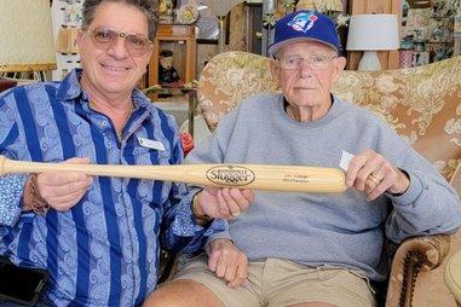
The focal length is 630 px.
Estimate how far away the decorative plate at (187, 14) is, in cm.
582.4
